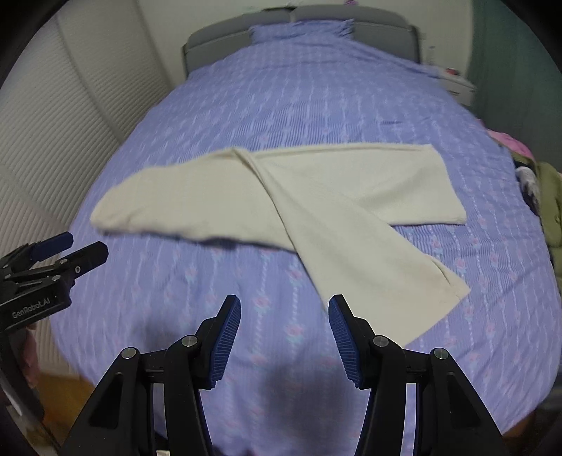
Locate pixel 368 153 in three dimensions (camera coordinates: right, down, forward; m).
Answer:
(0.190, -0.198, 0.431)

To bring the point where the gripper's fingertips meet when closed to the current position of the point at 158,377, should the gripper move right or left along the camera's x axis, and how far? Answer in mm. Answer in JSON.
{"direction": "left", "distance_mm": 49}

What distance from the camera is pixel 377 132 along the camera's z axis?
0.472 meters

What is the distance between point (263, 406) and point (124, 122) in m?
2.022

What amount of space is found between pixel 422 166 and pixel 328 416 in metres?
0.519

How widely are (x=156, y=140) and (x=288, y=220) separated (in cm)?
67.1

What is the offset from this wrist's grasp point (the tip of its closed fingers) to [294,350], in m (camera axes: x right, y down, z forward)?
(0.014, 0.121, 0.157)

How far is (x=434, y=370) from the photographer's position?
5.4 cm

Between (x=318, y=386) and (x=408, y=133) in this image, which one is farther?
(x=408, y=133)

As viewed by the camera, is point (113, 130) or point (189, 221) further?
point (113, 130)

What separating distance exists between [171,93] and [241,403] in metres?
1.618

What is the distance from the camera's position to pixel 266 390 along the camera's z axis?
0.866 ft

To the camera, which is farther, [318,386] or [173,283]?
[173,283]

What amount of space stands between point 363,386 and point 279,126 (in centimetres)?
59.2

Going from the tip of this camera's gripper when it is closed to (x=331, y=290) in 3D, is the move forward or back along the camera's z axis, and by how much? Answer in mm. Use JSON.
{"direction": "forward", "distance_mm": 179}

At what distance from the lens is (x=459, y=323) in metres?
0.247

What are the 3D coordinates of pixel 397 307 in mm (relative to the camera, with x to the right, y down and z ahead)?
(173, 101, 286)

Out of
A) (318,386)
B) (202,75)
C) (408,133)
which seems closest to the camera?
(318,386)

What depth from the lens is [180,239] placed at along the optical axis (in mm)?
412

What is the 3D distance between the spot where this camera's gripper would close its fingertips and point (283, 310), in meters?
0.197

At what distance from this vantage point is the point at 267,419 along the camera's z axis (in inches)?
9.57

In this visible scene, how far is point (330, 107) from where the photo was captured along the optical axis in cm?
54.1

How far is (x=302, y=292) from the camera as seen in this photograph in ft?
1.068

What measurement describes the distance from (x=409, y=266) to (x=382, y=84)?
0.786 m

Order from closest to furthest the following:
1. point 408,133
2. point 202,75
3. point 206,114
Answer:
1. point 408,133
2. point 206,114
3. point 202,75

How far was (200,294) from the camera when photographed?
353mm

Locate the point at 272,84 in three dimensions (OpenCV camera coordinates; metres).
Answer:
(-0.045, -0.635, 0.707)
